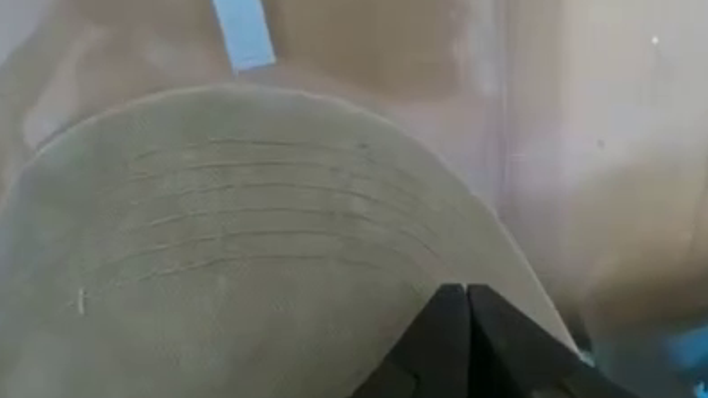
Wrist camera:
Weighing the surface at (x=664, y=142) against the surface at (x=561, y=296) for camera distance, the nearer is the surface at (x=664, y=142).
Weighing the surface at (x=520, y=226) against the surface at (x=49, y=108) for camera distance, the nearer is the surface at (x=49, y=108).
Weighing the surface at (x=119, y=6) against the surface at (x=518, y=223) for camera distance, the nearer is the surface at (x=119, y=6).
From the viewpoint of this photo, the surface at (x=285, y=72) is 136 mm away.
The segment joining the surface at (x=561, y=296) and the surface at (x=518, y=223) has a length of 39 mm.
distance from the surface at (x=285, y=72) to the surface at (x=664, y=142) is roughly 107 mm
